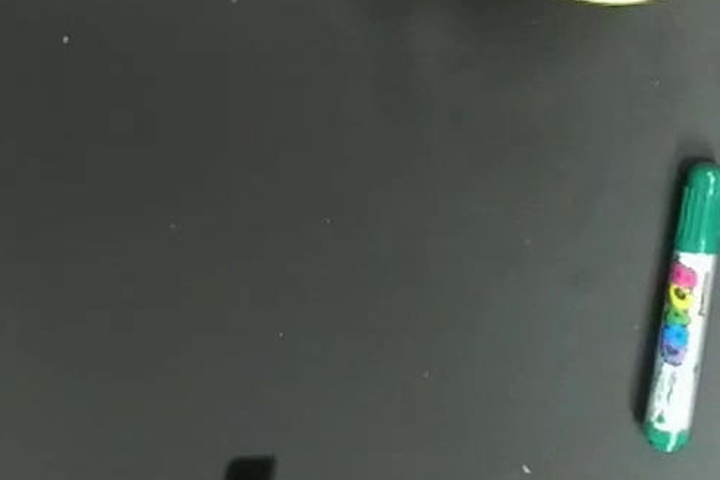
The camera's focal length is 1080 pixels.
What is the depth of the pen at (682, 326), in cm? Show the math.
True span ≈ 11.9 cm
Edges: (663, 451), (709, 163)
Apparent span = √((709 - 663)² + (451 - 163)²) = 292 px
Depth = focal length · true span / apparent span = 1080 · 11.9 / 292 = 44.0 cm
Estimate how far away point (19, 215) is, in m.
0.453
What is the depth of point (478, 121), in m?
0.422
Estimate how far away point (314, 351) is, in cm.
46.6
